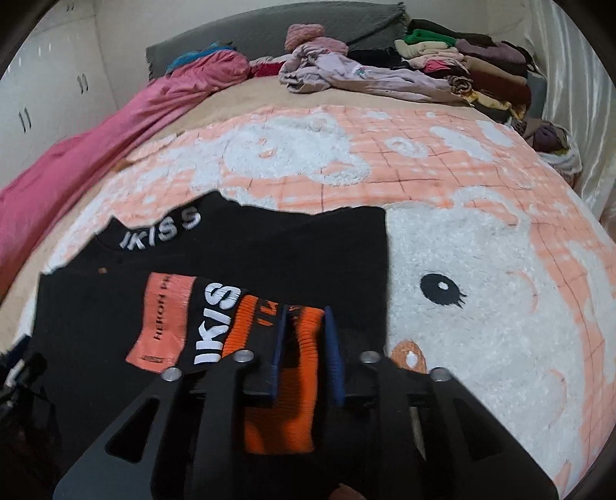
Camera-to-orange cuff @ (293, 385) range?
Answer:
Roughly 91 mm
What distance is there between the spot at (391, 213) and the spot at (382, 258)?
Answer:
Roughly 69 mm
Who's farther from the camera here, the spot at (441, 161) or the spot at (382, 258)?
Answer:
The spot at (441, 161)
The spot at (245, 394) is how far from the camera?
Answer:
Roughly 62 mm
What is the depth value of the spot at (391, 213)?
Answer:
Roughly 190 mm
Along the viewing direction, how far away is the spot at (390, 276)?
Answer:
Roughly 153 mm
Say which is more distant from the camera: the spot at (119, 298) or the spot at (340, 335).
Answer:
The spot at (119, 298)
